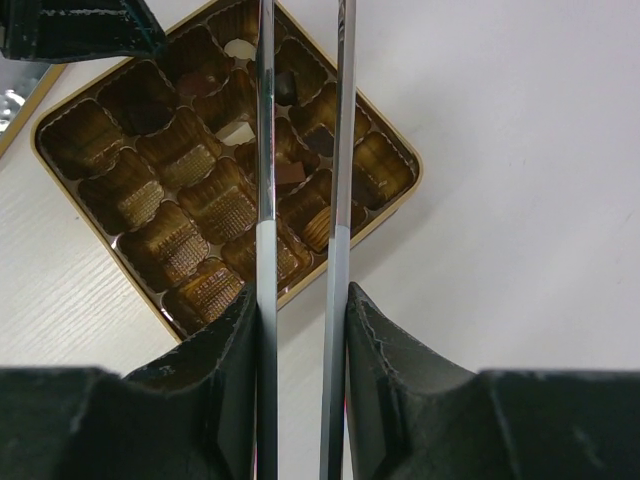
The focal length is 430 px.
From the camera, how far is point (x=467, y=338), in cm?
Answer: 30.5
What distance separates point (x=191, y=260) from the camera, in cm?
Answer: 27.9
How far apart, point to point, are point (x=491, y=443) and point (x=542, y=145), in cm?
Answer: 35.5
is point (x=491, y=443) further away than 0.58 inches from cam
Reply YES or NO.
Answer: YES
